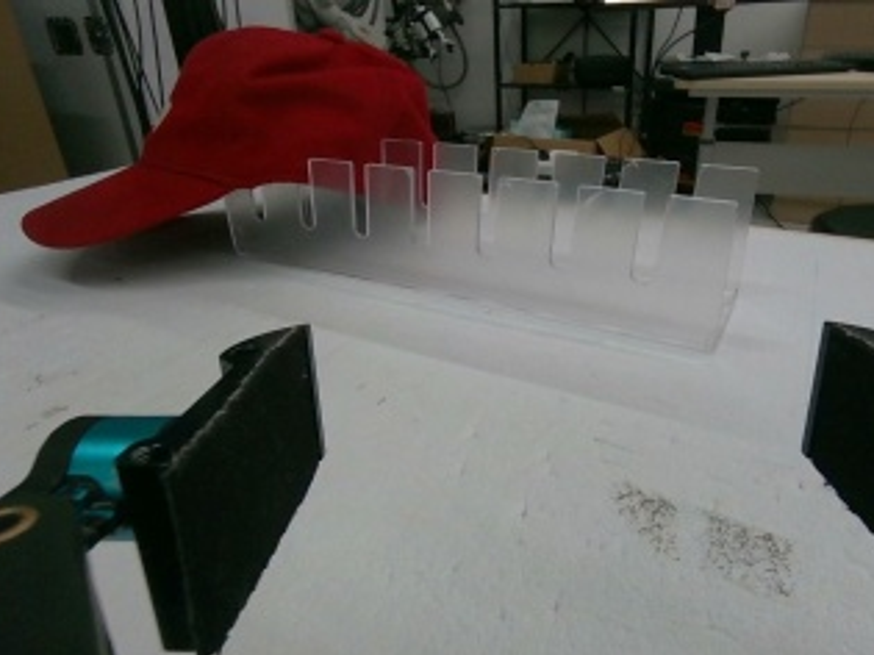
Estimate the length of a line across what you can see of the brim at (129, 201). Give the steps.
Physical size ≈ 9.2 cm
Opposite edges: (34, 240), (191, 177)
Apparent size = √((191 − 34)² + (240 − 177)²) = 169 px
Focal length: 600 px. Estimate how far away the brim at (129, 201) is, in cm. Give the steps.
Distance from the camera = focal length × physical size ÷ apparent size = 600 × 9.2 ÷ 169 = 32.7 cm
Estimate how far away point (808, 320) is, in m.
0.284
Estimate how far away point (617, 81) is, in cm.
286.4
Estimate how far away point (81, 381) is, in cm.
25.1
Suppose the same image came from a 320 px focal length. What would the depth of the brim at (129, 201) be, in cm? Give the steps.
Distance from the camera = focal length × physical size ÷ apparent size = 320 × 9.2 ÷ 169 = 17.4 cm
